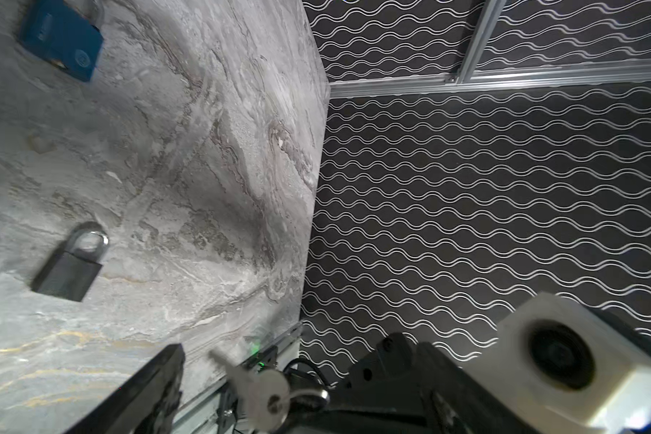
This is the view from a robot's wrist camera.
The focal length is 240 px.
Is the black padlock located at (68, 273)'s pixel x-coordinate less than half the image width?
Yes

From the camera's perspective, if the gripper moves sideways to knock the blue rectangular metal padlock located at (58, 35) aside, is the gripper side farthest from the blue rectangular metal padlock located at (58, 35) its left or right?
Right

